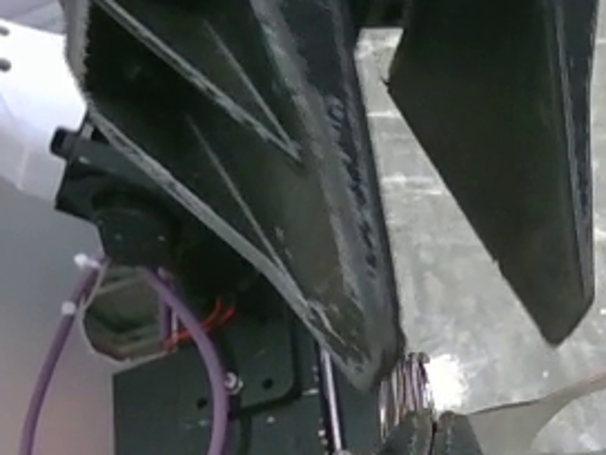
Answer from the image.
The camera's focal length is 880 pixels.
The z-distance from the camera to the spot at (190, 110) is 17.4 cm.
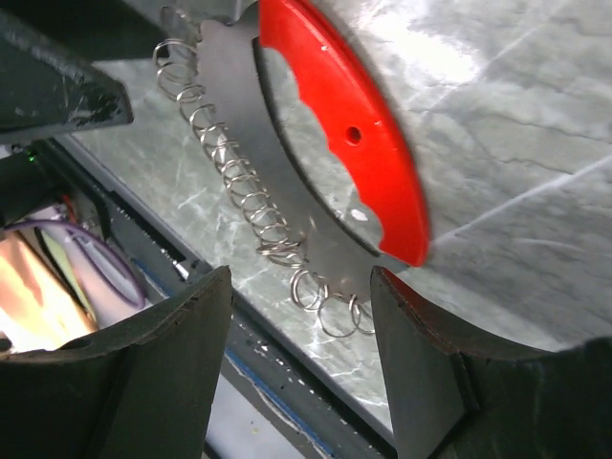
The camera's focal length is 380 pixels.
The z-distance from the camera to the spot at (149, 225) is 34.0 cm.
